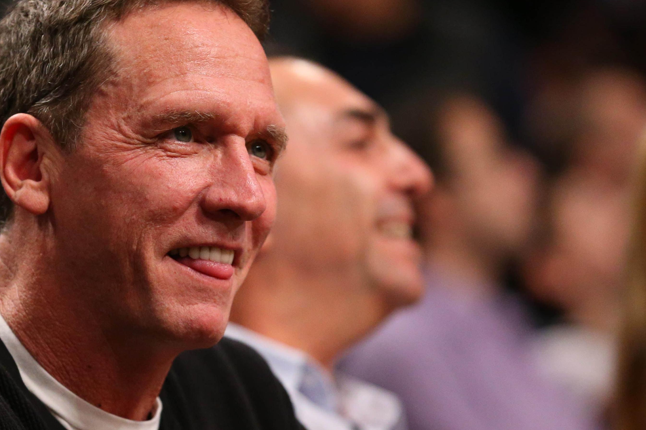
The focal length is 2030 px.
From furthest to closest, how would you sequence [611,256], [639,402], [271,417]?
[611,256]
[639,402]
[271,417]

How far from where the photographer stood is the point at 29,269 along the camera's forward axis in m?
2.58

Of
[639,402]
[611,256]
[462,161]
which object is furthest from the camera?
[611,256]

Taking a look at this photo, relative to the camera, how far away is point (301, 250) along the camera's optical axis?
4351 mm

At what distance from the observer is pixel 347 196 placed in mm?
4384

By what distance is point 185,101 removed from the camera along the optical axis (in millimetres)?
2489

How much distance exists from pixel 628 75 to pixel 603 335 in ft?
7.20

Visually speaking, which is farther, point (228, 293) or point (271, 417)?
point (271, 417)

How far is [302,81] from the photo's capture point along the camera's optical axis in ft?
14.6

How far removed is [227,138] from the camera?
2.59 metres

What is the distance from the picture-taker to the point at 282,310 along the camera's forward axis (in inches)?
170

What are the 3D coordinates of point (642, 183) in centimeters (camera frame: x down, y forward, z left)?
(-8, 511, -80)

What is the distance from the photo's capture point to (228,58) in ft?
8.46

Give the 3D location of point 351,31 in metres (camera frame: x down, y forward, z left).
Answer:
(-0.82, 9.05, -0.12)

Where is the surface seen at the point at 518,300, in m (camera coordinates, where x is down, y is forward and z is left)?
(0.39, 9.18, -0.88)

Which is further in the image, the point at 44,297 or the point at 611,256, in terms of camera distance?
the point at 611,256

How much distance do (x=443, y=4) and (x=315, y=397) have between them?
6147mm

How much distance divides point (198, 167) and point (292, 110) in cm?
188

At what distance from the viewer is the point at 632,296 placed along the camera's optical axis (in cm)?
518

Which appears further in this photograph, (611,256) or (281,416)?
(611,256)

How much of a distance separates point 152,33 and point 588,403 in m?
5.54

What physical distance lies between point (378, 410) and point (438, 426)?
1549mm

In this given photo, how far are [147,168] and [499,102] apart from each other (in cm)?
771
